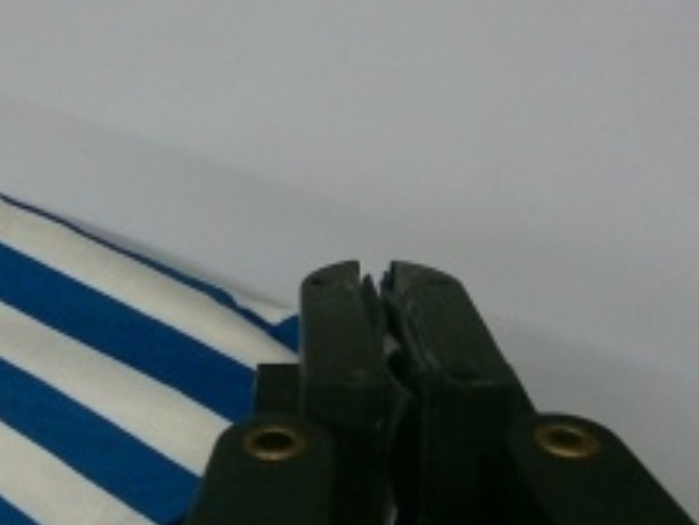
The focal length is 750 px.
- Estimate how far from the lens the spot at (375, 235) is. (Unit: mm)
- Close to 166 millimetres.
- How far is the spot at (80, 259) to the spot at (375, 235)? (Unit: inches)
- Straight line: 2.6 inches.
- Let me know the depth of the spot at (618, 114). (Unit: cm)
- 18.0 centimetres from the camera.
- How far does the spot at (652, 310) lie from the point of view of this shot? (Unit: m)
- Roughly 0.152 metres.
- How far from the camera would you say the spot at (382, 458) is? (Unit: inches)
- 3.1 inches or so.
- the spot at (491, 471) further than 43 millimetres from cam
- yes
